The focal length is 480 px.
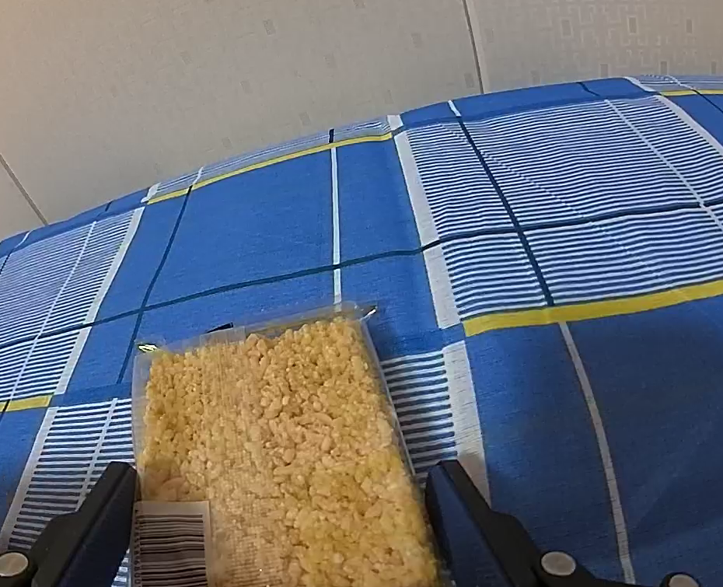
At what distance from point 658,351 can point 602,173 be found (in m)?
0.105

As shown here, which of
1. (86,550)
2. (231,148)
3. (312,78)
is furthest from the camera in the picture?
(231,148)

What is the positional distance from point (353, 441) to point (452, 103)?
24.1 cm

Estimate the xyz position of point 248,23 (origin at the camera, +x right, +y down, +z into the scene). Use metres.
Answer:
(-0.069, -0.185, 0.282)

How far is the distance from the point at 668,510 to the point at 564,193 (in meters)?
0.142

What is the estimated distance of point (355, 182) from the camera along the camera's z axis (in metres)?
0.243

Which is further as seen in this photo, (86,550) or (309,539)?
(309,539)

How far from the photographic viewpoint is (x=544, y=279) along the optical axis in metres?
0.166

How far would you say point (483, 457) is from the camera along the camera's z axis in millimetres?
123

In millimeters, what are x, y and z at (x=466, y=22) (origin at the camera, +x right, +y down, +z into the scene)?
(80, -188, 290)

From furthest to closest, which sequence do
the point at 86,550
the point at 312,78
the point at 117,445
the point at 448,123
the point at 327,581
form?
the point at 312,78 → the point at 448,123 → the point at 117,445 → the point at 327,581 → the point at 86,550

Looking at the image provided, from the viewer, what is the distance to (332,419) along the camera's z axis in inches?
4.76

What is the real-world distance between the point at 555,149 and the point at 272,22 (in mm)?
198

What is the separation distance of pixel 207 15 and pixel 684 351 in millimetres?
324

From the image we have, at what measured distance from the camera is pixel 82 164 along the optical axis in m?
0.336

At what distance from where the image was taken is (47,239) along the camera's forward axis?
303 mm

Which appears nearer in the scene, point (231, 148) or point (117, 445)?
point (117, 445)

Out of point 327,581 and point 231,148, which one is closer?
point 327,581

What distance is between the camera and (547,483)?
4.45 inches

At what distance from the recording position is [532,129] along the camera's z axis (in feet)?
0.798

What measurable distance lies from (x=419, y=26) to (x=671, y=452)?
29.3cm

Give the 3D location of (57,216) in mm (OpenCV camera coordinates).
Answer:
(-271, -77, 368)

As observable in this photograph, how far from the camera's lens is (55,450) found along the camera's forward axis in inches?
6.29
